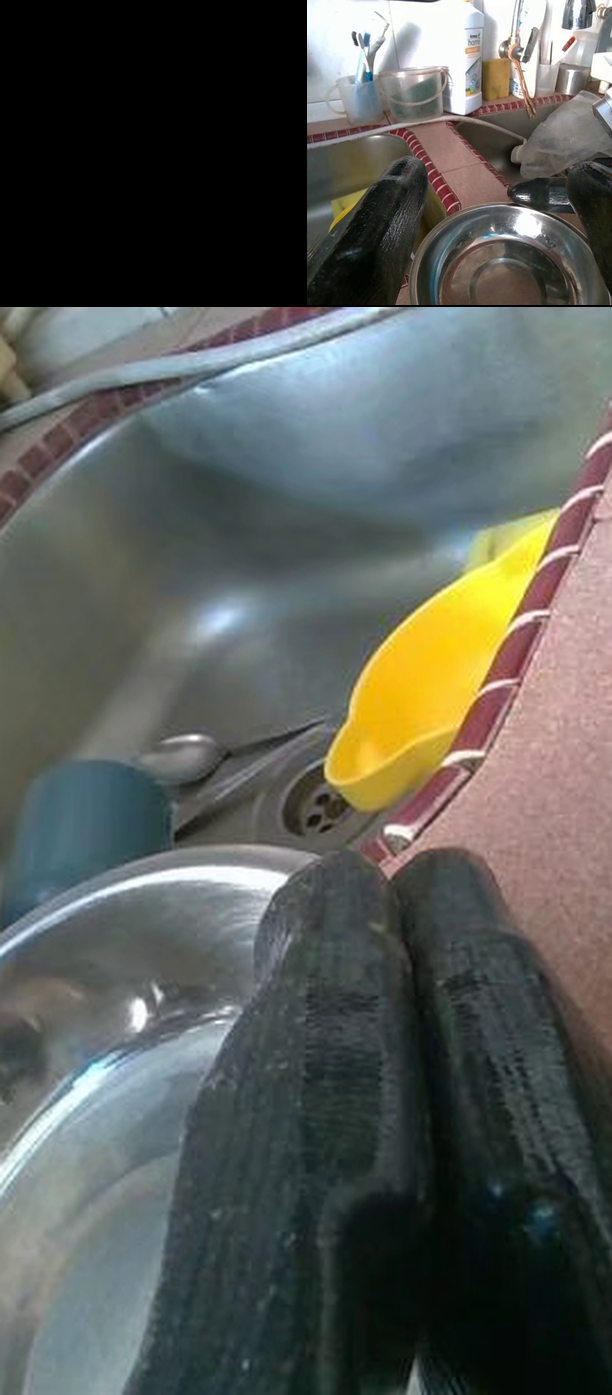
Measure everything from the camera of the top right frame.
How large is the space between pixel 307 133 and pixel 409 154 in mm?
189

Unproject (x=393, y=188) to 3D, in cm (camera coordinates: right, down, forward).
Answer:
(-1.9, 1.0, 7.4)

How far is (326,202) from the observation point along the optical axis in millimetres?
504

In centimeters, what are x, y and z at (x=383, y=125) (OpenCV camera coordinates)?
(-14.4, -5.1, 49.4)

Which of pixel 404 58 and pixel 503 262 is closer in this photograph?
pixel 503 262

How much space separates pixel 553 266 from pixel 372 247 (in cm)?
20.8

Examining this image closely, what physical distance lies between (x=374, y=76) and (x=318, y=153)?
169 millimetres

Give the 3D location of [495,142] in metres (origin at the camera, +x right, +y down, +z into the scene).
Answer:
(0.087, -0.025, 0.598)

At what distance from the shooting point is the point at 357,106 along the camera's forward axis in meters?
0.478

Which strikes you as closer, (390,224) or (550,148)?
(390,224)

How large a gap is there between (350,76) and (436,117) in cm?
18.5

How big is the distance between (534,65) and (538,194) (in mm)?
452

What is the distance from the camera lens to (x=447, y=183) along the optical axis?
334mm

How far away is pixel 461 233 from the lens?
0.239 metres

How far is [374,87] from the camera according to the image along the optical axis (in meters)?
0.474

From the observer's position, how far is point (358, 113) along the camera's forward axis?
484 millimetres

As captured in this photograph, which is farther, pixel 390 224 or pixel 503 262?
pixel 503 262

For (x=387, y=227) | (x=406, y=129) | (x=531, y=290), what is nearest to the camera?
(x=387, y=227)

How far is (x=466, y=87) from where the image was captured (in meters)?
0.508

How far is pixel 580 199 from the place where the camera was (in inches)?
3.50

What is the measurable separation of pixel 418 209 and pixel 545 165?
1.627 ft

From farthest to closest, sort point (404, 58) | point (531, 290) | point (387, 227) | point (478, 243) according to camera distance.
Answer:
point (404, 58), point (478, 243), point (531, 290), point (387, 227)

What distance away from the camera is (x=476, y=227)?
0.797 feet
